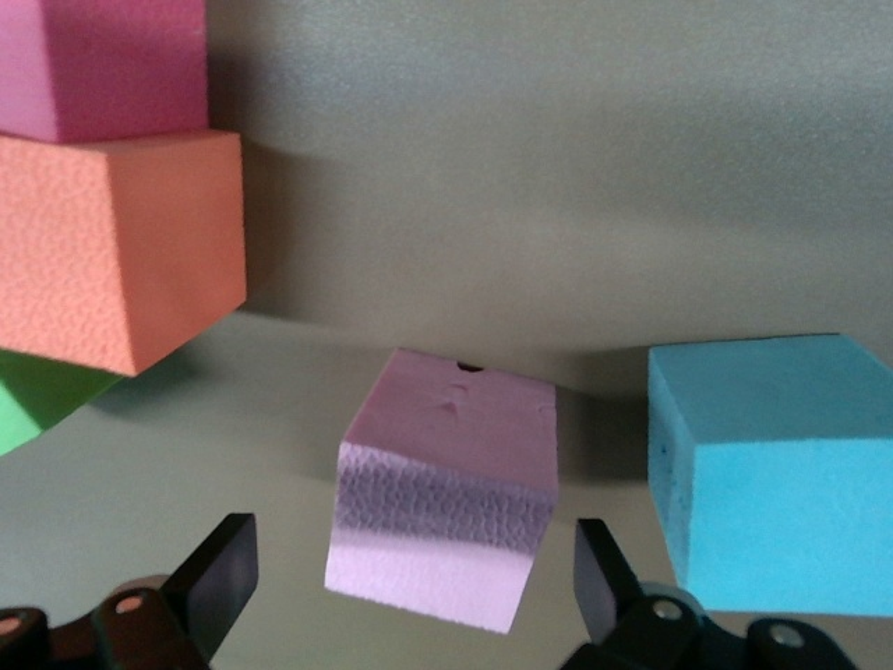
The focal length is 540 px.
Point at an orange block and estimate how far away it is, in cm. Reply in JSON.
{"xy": [122, 237], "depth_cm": 13.3}
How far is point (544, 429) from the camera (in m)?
0.171
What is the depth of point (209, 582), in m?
0.121
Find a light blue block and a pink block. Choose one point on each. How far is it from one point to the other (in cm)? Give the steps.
Light blue block: pixel (770, 432), depth ≈ 13.5 cm
Pink block: pixel (448, 457), depth ≈ 15.0 cm
Difference across the image ≈ 8.2 cm
Depth difference = 15.0 - 13.5 = 1.5 cm
Total distance = √(difference across the image² + depth difference²) = √(8.2² + 1.5²) = 8.3 cm
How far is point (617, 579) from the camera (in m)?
0.118
